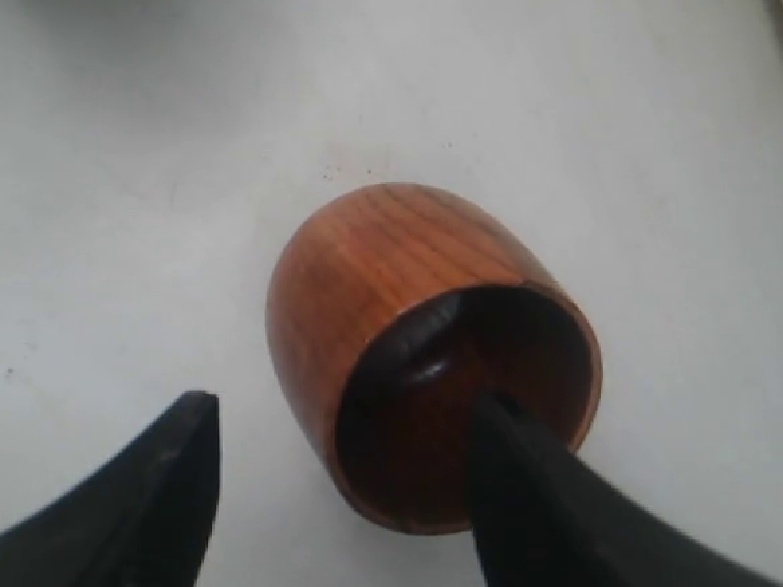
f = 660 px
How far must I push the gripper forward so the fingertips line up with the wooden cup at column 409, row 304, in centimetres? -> Approx. 1.9cm.
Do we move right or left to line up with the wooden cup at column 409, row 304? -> I'm going with right.
